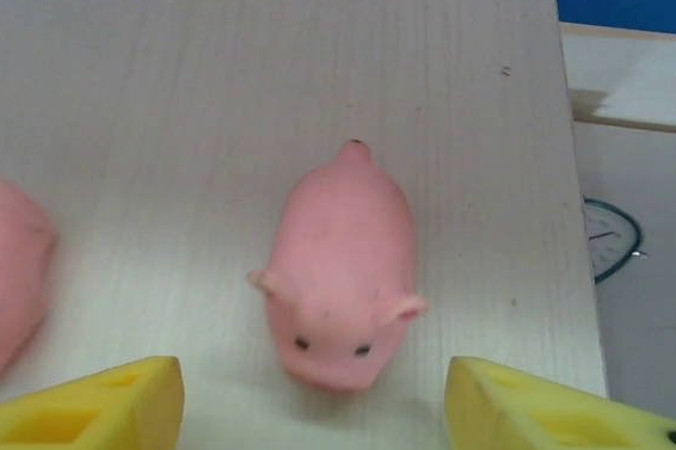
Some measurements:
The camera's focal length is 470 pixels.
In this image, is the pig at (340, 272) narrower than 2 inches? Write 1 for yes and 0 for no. 1
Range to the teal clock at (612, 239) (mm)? The camera is 411 millimetres from the teal clock at (612, 239).
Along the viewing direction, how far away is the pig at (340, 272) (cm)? Depth: 8.6 centimetres.
